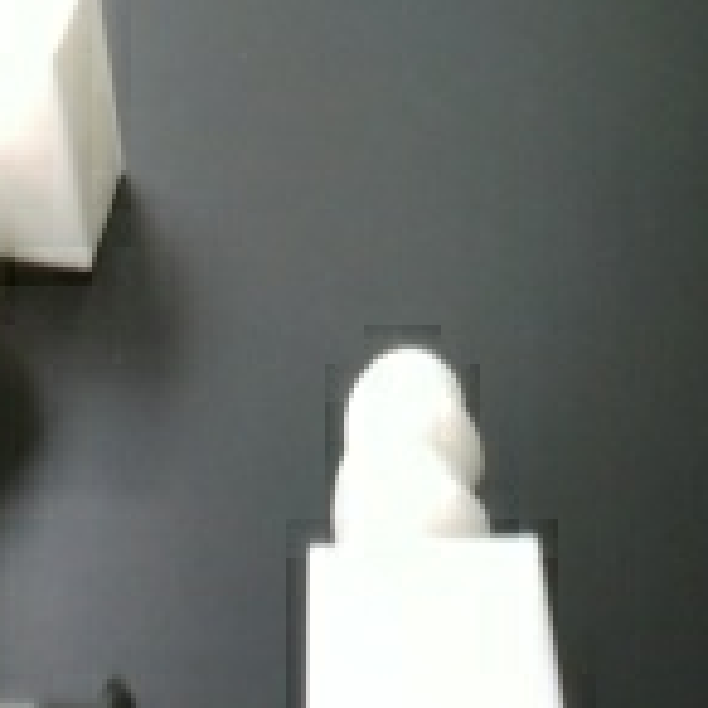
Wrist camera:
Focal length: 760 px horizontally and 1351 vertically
Tell me the distance between the camera and the surface at x=181, y=385.
About 15.1 cm
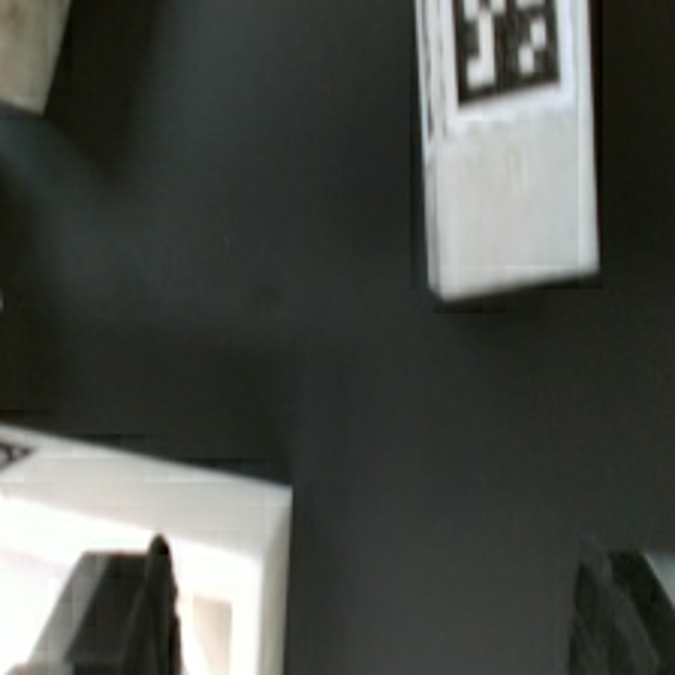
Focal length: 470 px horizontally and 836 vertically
Tell me the distance between the camera and the surface at x=501, y=91.
About 9.4 cm
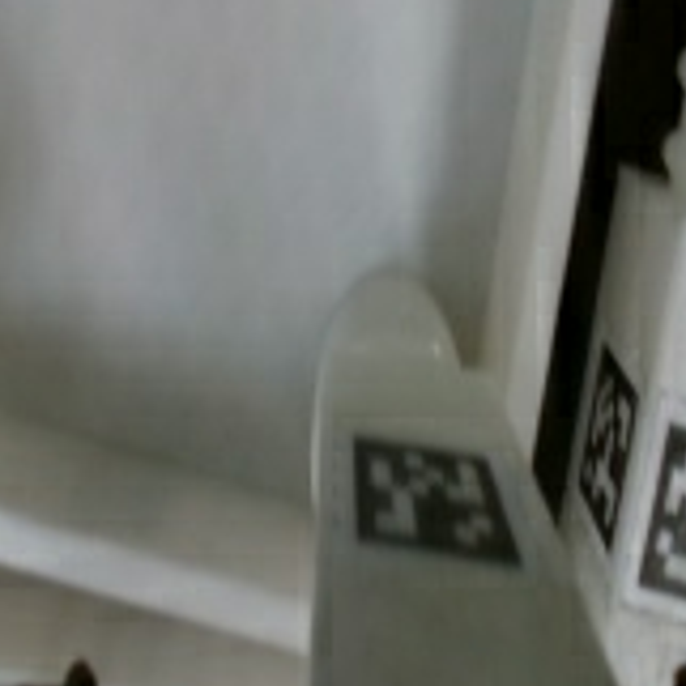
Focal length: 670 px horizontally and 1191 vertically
Tell me the distance between the camera and the surface at x=300, y=479.
About 15.9 cm
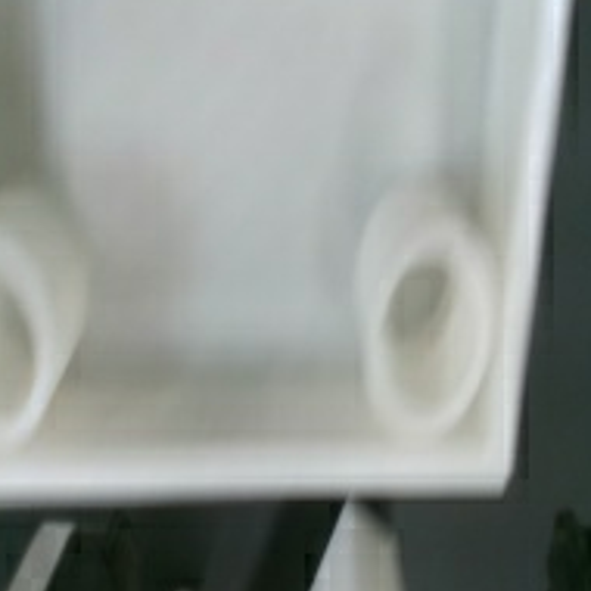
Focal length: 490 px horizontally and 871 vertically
Tell me the distance between the camera and the surface at x=573, y=577.
About 7.5 cm
